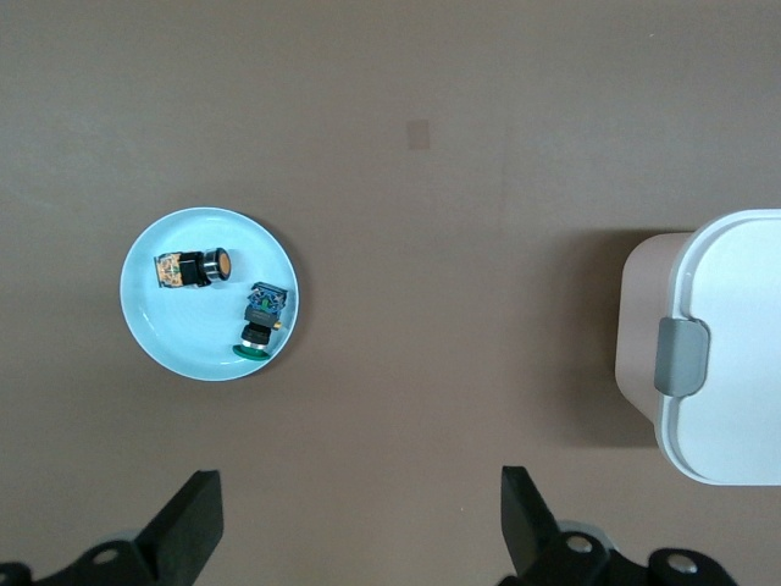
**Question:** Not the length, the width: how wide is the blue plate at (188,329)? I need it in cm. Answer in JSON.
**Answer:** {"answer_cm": 18.6}

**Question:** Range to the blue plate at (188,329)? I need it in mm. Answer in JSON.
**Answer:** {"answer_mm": 516}

